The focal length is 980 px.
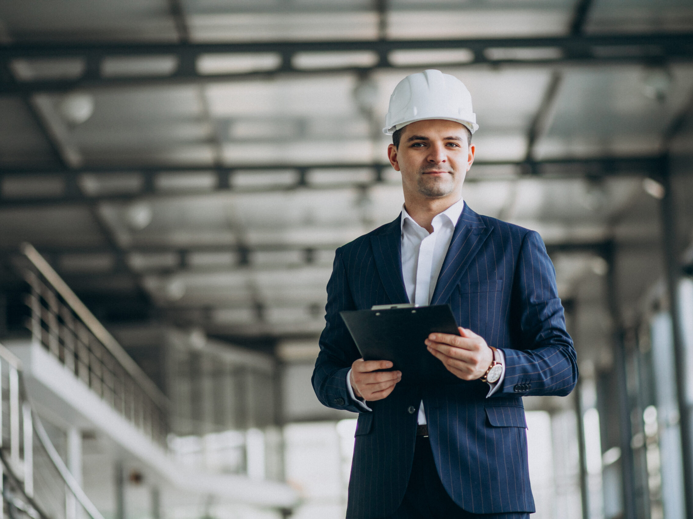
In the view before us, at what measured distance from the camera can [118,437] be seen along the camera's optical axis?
13.2 metres

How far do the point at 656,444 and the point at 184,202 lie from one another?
7.05 meters

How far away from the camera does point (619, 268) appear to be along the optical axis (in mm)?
14117

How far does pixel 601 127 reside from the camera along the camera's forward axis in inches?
441

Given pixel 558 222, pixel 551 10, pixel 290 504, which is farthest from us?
pixel 290 504

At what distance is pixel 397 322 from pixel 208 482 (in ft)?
56.5

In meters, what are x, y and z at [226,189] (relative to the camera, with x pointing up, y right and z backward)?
(0.83, -1.43, -11.67)

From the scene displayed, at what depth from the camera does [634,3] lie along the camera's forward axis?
8.68 metres

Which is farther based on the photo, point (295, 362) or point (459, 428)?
point (295, 362)

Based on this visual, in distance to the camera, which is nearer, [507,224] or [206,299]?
[507,224]

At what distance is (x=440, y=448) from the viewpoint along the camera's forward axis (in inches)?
73.3

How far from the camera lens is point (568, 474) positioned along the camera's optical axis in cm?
2018

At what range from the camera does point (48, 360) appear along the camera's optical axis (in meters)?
10.1

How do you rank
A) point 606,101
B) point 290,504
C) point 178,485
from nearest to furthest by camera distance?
point 606,101, point 178,485, point 290,504

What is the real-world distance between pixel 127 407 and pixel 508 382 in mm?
15136

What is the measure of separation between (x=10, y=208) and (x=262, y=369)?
11.5m

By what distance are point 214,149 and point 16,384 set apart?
12.0 feet

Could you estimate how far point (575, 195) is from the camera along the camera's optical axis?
13.4 meters

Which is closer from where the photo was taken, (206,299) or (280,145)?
(280,145)

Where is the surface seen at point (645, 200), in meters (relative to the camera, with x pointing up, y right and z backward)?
(0.76, 3.86, -12.58)

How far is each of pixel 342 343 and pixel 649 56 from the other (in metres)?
7.40

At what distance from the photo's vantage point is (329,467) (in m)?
22.7

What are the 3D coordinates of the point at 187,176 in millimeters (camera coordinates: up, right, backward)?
(990, -1900, -11720)
